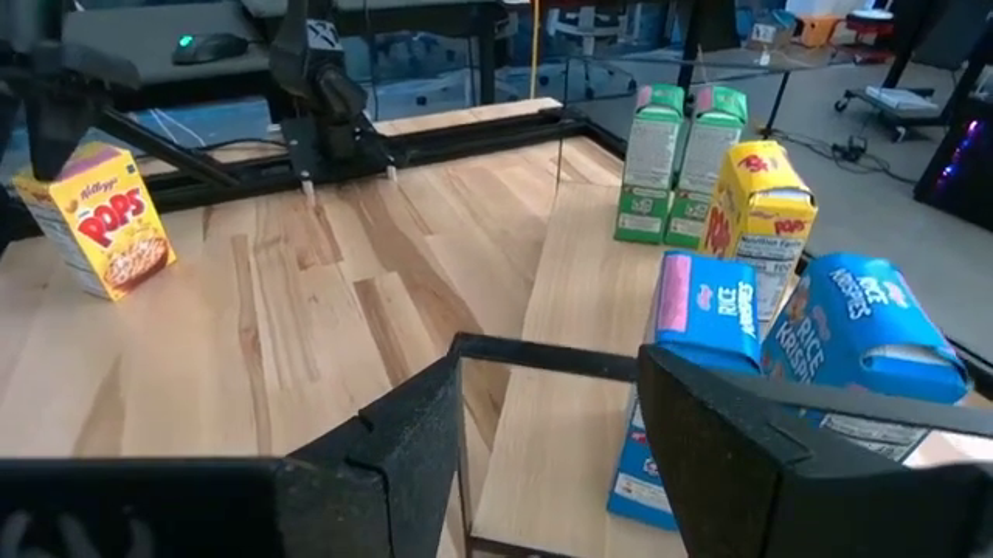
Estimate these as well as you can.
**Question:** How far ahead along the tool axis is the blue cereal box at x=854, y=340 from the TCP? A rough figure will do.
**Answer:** 8 centimeters

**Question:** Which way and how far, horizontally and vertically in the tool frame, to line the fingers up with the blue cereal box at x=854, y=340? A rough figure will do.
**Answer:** 12 centimeters to the right, 3 centimeters down

